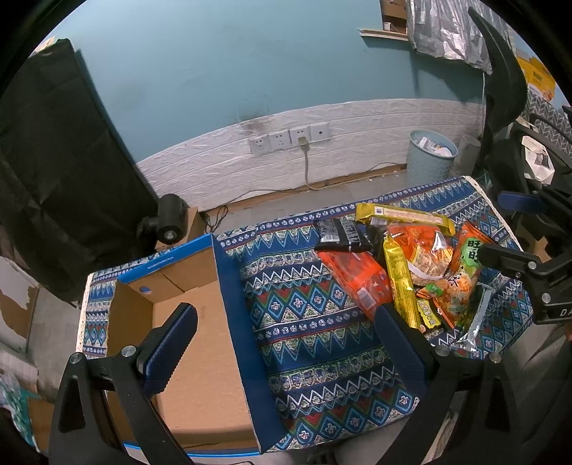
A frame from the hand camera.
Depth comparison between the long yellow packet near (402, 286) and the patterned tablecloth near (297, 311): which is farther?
The patterned tablecloth.
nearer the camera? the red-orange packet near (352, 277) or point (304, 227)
The red-orange packet near (352, 277).
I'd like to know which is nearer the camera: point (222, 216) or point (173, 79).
Point (173, 79).
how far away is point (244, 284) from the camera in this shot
0.382 m.
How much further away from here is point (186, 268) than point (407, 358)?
0.298 m.
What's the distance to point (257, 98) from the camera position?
0.677 m.
